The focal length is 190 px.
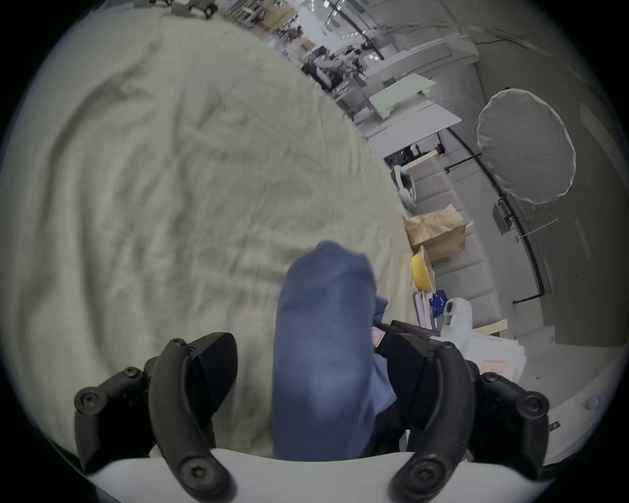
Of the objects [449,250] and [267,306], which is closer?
[267,306]

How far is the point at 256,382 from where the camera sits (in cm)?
9.7

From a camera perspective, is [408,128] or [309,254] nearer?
[309,254]

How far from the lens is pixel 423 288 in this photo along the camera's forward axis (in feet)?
1.912

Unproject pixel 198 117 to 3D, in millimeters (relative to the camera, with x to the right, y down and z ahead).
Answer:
(-113, -131, 125)

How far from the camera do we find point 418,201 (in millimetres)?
1020

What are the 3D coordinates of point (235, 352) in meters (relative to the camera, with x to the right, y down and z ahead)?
(-0.047, 0.059, 0.094)

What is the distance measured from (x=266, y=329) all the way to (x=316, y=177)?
0.218 m

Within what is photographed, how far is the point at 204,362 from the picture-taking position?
0.210ft

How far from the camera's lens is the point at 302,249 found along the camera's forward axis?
18.1 centimetres

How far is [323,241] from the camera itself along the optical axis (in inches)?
8.20

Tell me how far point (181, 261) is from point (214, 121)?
0.489 ft

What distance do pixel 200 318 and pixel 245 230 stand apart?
2.88 inches

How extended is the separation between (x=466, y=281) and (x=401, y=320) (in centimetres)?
70.7

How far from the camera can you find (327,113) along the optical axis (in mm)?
492

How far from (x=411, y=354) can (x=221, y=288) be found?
0.374ft

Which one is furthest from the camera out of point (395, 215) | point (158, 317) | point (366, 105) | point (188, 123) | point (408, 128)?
point (366, 105)

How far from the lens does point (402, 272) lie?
456 mm

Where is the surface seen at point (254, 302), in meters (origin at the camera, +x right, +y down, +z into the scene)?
(-0.041, 0.035, 0.121)

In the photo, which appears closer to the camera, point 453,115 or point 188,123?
point 188,123

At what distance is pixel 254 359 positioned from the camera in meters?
0.104

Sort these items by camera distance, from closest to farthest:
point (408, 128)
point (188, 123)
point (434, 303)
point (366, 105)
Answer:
point (188, 123)
point (434, 303)
point (408, 128)
point (366, 105)

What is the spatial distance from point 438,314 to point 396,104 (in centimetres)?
422.8
